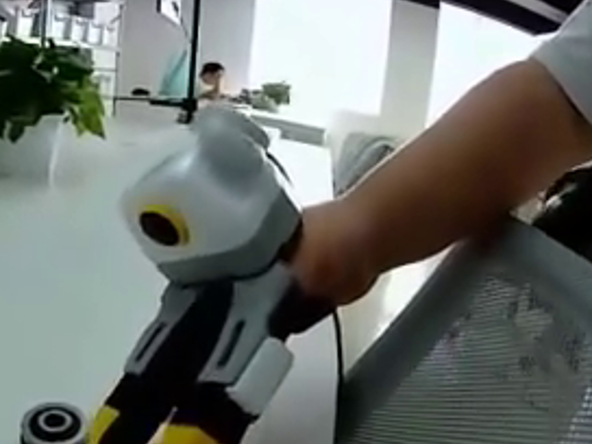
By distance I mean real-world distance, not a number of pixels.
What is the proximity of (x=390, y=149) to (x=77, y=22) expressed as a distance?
385.7 cm

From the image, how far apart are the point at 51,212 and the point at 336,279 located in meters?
0.52

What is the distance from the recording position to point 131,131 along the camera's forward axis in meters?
1.48

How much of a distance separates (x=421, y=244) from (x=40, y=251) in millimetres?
419

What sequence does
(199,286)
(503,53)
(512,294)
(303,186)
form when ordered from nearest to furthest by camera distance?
(199,286), (512,294), (303,186), (503,53)

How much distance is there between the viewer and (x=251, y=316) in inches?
8.14

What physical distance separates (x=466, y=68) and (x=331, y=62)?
5.525 feet

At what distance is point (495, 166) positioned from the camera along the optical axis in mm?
306

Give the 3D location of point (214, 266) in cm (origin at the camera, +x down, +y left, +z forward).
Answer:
(2.2, 4.1, 22.7)

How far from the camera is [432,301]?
349 millimetres

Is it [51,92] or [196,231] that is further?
[51,92]

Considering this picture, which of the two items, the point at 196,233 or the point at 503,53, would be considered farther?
the point at 503,53

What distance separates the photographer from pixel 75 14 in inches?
155.80

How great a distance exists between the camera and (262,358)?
19.1cm

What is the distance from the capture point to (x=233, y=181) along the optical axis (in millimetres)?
215

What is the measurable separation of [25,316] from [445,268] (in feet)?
1.17

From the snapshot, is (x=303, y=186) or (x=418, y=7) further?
(x=418, y=7)

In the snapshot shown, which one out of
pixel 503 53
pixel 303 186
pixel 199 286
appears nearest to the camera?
pixel 199 286

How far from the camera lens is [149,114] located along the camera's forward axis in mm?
2102

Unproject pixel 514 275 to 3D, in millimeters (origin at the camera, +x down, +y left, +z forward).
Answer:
(28, -152, 291)

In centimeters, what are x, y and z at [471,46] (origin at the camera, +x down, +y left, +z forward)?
(-220.3, -229.6, 520.1)

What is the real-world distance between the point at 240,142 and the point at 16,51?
0.76 meters

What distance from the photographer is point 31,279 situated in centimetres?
41.1
